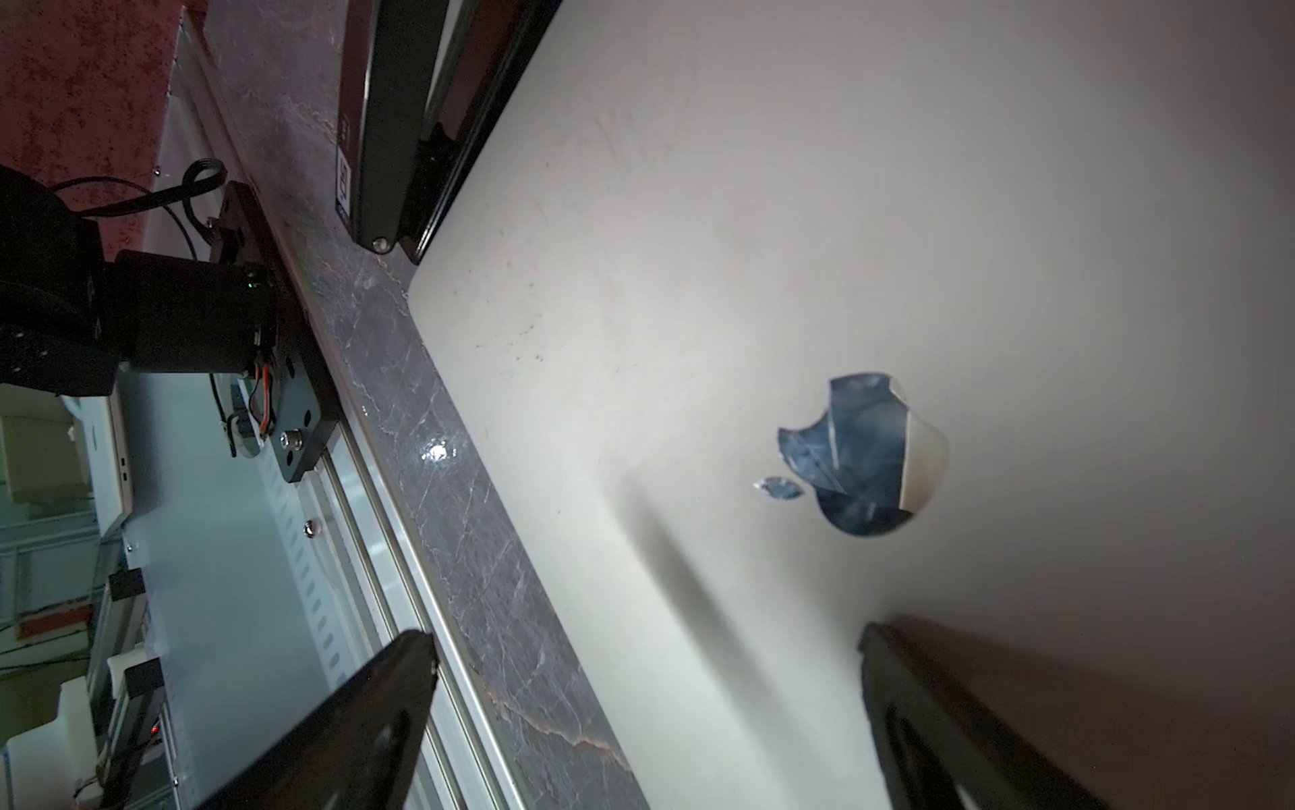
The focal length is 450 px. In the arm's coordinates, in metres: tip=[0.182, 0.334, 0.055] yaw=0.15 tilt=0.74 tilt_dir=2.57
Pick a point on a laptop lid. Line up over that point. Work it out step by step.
Laptop lid: at (770, 244)
Spot straight below the gripper: (718, 593)
Offset right in the picture ~ 0.016 m
Offset up in the picture ~ 0.086 m
Picture right, in the arm's axes = (cos(yaw), sin(yaw)) = (cos(0.15), sin(0.15)) = (0.989, 0.149)
Picture up, in the arm's axes = (-sin(yaw), cos(yaw)) = (-0.149, 0.989)
Move = offset right * picture right + offset up * picture up = 0.016 * (0.989, 0.149) + 0.086 * (-0.149, 0.989) = (0.003, 0.087) m
Target = tip + move = (0.182, 0.334) + (0.003, 0.087) = (0.185, 0.421) m
Length of the move = sqrt(0.003**2 + 0.087**2) = 0.087 m
Lined up already (within 0.02 m)? 0.087 >= 0.02, so no
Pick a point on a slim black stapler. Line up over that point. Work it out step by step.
Slim black stapler: at (393, 119)
Spot straight below the gripper: (718, 593)
Offset right in the picture ~ -0.106 m
Offset up in the picture ~ 0.138 m
Picture right, in the arm's axes = (cos(yaw), sin(yaw)) = (cos(0.15), sin(0.15)) = (0.989, 0.149)
Picture up, in the arm's axes = (-sin(yaw), cos(yaw)) = (-0.149, 0.989)
Move = offset right * picture right + offset up * picture up = -0.106 * (0.989, 0.149) + 0.138 * (-0.149, 0.989) = (-0.125, 0.121) m
Target = tip + move = (0.182, 0.334) + (-0.125, 0.121) = (0.057, 0.455) m
Length of the move = sqrt((-0.125)**2 + 0.121**2) = 0.174 m
Lined up already (within 0.02 m)? 0.174 >= 0.02, so no
